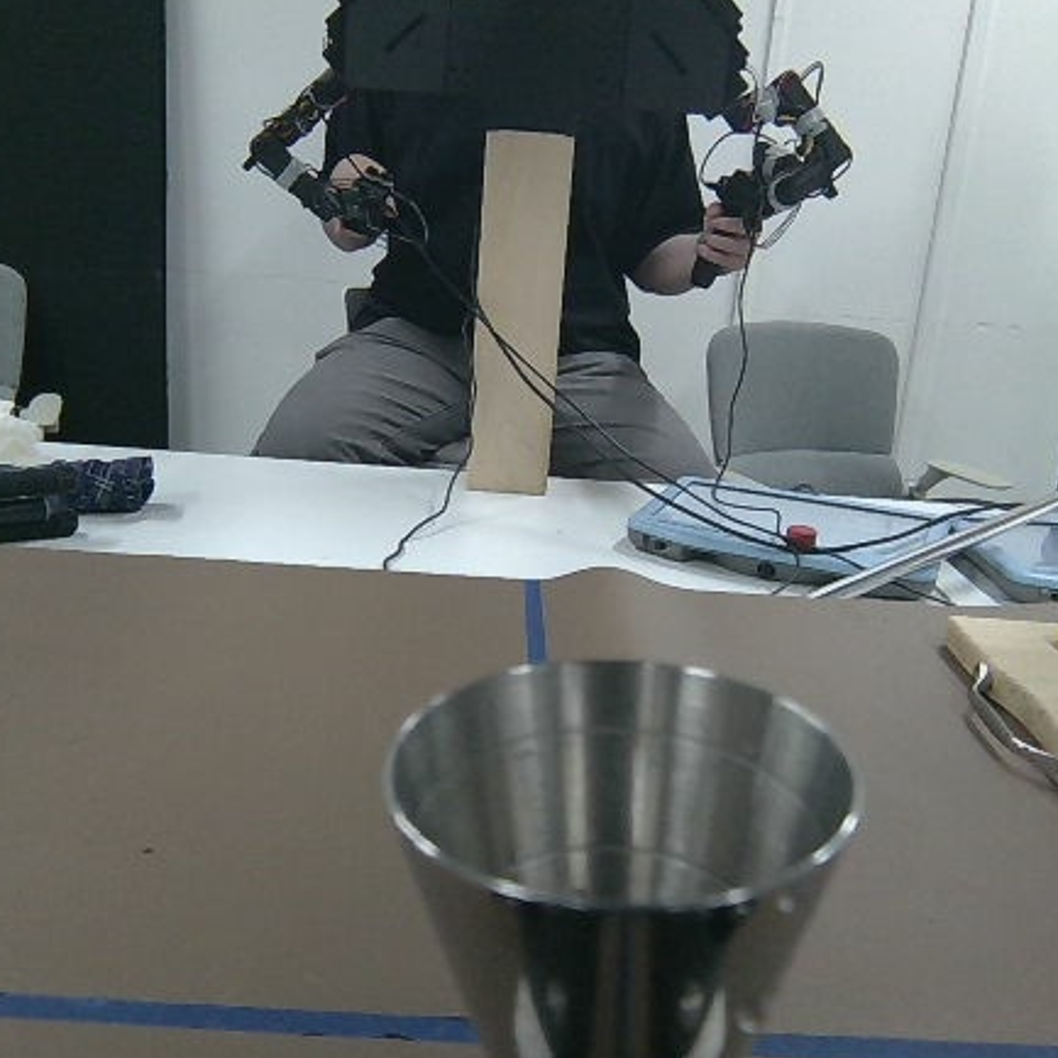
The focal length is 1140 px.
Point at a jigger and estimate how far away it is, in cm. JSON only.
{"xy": [558, 788], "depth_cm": 22.6}
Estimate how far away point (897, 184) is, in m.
2.494
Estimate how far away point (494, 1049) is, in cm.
19.1
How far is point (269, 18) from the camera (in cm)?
230.8
